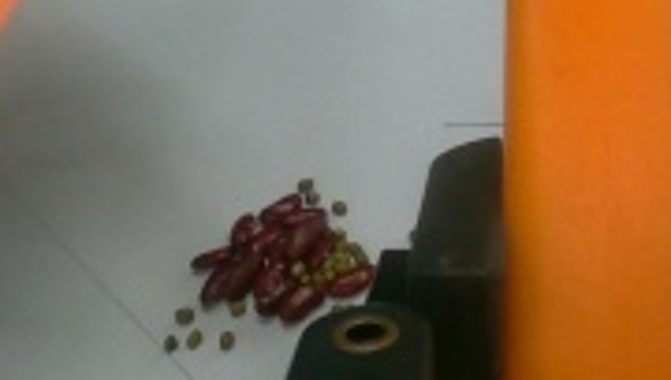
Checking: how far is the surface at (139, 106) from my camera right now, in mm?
342mm
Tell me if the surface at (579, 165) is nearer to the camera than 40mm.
no
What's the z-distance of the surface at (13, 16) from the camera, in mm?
399mm
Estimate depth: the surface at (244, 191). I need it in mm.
301mm
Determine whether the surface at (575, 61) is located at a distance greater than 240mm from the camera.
no
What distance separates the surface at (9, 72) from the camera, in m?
0.372m
